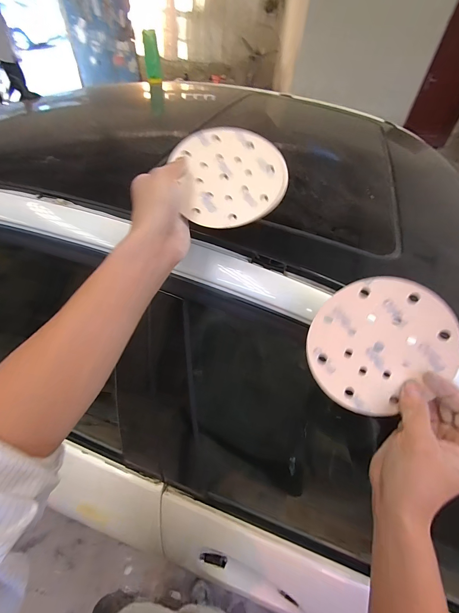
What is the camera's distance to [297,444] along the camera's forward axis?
0.802 metres

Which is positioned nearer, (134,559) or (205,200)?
(205,200)

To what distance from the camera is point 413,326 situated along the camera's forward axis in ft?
0.988

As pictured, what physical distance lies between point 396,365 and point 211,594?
53.01 inches

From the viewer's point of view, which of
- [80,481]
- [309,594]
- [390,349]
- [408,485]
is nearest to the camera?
[408,485]

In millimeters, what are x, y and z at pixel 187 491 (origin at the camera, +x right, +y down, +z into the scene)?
(-85, 373, 595)

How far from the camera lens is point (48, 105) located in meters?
1.007

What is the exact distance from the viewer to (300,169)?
0.609 metres

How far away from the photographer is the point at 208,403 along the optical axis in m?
0.739

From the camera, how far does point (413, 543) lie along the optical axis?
272mm

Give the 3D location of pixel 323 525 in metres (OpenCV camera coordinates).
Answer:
(0.235, 0.546, 0.740)

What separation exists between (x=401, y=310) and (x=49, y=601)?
1.639 meters

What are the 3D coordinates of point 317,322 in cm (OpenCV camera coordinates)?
(9.8, 1.7, 32.1)

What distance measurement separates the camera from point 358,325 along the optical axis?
0.314 meters

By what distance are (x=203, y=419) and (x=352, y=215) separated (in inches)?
22.58

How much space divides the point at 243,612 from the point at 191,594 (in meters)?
0.208

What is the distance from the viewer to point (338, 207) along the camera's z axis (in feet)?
1.793

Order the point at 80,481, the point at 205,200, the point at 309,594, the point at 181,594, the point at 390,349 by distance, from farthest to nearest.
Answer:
the point at 181,594 → the point at 80,481 → the point at 309,594 → the point at 205,200 → the point at 390,349

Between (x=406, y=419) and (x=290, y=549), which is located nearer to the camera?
(x=406, y=419)

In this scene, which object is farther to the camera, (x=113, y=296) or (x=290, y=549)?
(x=290, y=549)

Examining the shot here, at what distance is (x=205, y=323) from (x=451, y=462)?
0.531 metres

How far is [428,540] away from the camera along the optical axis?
0.274 metres

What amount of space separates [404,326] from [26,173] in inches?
55.41
